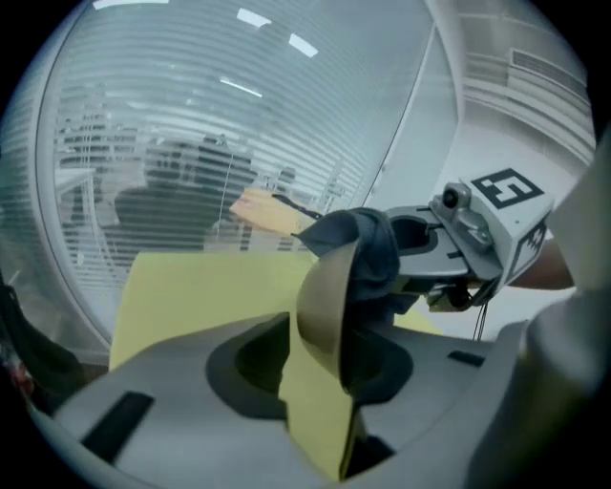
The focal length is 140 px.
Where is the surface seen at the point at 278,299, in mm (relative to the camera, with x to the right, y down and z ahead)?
(-64, 128, 317)

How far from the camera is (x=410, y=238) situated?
5.19 inches

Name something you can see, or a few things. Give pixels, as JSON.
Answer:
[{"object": "bowl", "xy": [325, 296]}]

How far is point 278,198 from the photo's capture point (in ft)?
1.35

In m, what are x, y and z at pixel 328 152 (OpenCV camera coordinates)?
(0.072, -0.287, 0.403)

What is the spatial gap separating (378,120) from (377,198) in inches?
12.49

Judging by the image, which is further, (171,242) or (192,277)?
(171,242)

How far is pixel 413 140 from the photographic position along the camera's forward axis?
0.46 meters

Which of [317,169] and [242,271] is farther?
[317,169]

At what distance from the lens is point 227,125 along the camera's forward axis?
24.3 cm

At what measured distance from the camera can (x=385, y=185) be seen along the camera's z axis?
0.56 meters

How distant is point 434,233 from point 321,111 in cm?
42.5

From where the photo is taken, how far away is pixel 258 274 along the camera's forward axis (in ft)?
1.19

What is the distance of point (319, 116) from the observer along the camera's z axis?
0.32 metres

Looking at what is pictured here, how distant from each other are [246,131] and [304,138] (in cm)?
15.4

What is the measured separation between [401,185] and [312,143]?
0.41m

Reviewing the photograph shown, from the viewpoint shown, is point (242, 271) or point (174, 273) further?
point (242, 271)

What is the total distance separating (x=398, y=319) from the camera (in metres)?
0.38
